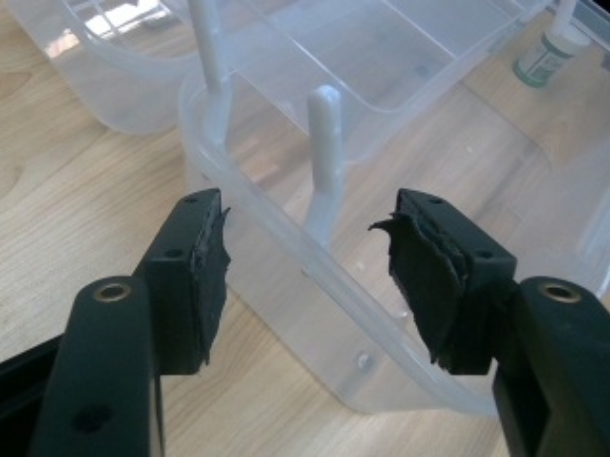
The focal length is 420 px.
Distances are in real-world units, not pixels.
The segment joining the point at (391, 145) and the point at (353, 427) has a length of 21.0 cm.
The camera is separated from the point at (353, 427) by 23.0 cm.
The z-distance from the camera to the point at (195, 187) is 20.3 cm.
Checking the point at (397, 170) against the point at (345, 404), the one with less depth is the point at (345, 404).
